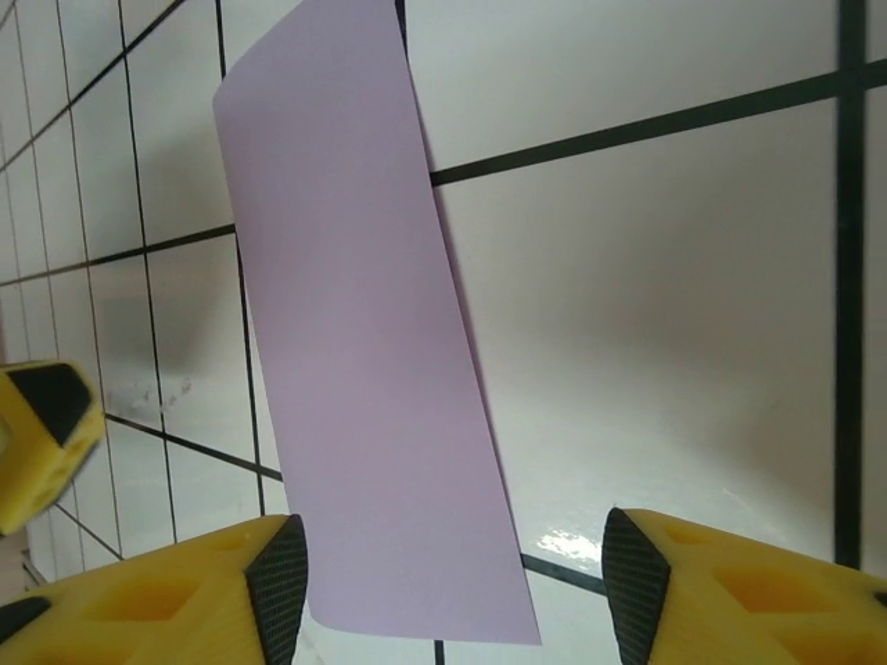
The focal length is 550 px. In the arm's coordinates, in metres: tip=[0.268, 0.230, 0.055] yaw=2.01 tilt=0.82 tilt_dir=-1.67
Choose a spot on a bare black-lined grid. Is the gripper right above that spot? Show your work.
Bare black-lined grid: at (854, 76)
Spot straight below the gripper: (587, 474)
Gap right in the picture ≈ 0.047 m
Gap up in the picture ≈ 0.075 m
Picture right, in the arm's axes = (cos(yaw), sin(yaw)) = (cos(2.01), sin(2.01)) = (-0.425, 0.905)
Picture up, in the arm's axes = (-sin(yaw), cos(yaw)) = (-0.905, -0.425)
Move = gap right × picture right + gap up × picture up = 0.047 × (-0.425, 0.905) + 0.075 × (-0.905, -0.425) = (-0.088, 0.011) m
Goal = tip + move = (0.268, 0.230) + (-0.088, 0.011) = (0.180, 0.241) m
Length of the move = √((-0.088)² + 0.011²) = 0.089 m
Lined up (within 0.02 m)? 0.089 ≥ 0.02, so no
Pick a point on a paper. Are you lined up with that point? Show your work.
Paper: at (392, 478)
Spot straight below the gripper: (587, 474)
Gap right in the picture ≈ -0.067 m
Gap up in the picture ≈ -0.015 m
Picture right, in the arm's axes = (cos(yaw), sin(yaw)) = (cos(2.01), sin(2.01)) = (-0.425, 0.905)
Picture up, in the arm's axes = (-sin(yaw), cos(yaw)) = (-0.905, -0.425)
Move = gap right × picture right + gap up × picture up = -0.067 × (-0.425, 0.905) + (-0.015) × (-0.905, -0.425) = (0.042, -0.054) m
Goal = tip + move = (0.268, 0.230) + (0.042, -0.054) = (0.310, 0.176) m
Length of the move = √(0.042² + (-0.054)²) = 0.068 m
Lined up (within 0.02 m)? 0.068 ≥ 0.02, so no
